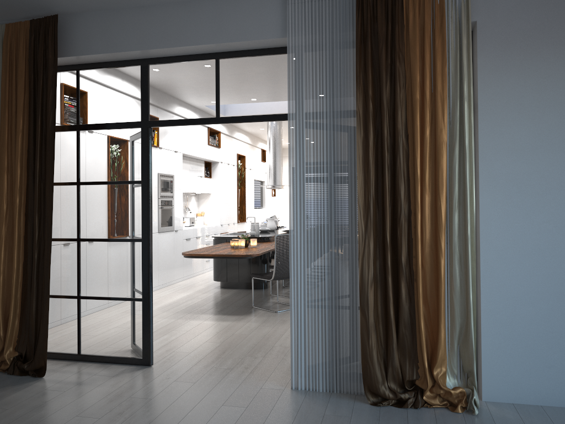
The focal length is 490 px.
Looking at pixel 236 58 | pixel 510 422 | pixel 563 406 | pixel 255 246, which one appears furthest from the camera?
pixel 255 246

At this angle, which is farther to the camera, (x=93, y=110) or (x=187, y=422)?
(x=93, y=110)

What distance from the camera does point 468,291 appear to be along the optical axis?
3.36 meters

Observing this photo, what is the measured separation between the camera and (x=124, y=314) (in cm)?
435

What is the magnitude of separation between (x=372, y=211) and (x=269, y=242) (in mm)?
4557

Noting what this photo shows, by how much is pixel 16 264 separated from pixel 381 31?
139 inches

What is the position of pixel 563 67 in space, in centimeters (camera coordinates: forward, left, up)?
(336, -193, 90)

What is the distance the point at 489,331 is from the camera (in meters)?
3.46

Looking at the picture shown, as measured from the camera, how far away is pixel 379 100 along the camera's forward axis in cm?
354

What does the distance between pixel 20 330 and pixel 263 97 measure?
287 cm

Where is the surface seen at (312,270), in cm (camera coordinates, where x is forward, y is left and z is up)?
(369, -23, -54)

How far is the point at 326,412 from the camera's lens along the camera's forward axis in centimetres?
329

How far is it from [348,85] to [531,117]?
1298 mm

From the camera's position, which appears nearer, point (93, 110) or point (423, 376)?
point (423, 376)

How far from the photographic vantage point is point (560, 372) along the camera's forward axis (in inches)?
132

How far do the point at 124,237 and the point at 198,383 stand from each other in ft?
4.68

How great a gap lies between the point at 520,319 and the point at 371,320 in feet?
3.40

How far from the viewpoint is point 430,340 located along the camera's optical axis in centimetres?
346

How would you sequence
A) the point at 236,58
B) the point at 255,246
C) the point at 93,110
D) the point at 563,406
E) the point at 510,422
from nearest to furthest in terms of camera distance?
the point at 510,422 → the point at 563,406 → the point at 236,58 → the point at 93,110 → the point at 255,246

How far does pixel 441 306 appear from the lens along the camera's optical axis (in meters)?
3.36

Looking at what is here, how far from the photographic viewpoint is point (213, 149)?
10.8 metres

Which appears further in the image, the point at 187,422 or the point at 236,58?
the point at 236,58

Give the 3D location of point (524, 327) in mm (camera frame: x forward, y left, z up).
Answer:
(3404, -1688, -890)
